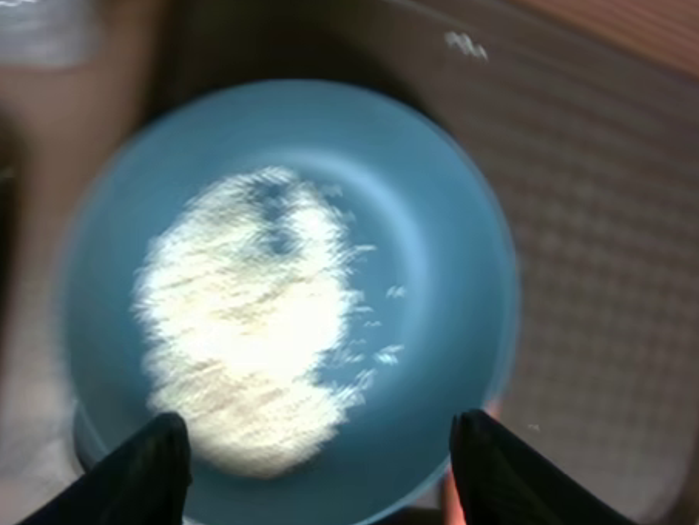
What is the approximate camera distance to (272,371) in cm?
25.4

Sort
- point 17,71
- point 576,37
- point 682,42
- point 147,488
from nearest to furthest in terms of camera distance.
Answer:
point 147,488 → point 17,71 → point 576,37 → point 682,42

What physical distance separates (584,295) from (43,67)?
32.0cm

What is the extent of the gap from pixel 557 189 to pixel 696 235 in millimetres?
114

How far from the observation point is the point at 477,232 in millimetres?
245

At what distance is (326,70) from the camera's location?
0.255m

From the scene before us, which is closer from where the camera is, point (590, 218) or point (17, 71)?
point (17, 71)

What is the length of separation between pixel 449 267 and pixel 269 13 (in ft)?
0.512

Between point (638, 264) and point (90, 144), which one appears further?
point (638, 264)

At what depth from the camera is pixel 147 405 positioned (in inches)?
9.12

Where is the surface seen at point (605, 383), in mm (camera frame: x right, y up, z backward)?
(164, -78, -330)

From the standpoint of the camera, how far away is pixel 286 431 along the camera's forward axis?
25.7 cm

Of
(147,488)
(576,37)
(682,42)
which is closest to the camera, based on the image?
(147,488)

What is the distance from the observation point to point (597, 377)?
0.328 meters

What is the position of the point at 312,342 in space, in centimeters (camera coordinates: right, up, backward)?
(-2.0, -4.1, -26.0)

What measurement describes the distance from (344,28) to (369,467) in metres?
0.224

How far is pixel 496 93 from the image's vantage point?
28.5 centimetres

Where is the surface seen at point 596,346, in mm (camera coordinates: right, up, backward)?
(155, -53, -325)

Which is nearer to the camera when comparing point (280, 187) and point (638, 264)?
point (280, 187)

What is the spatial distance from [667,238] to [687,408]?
12.0 centimetres

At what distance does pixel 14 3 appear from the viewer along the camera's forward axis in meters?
0.211

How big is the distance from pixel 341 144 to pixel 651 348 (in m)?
0.251

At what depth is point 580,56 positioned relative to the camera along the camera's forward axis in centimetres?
29.9
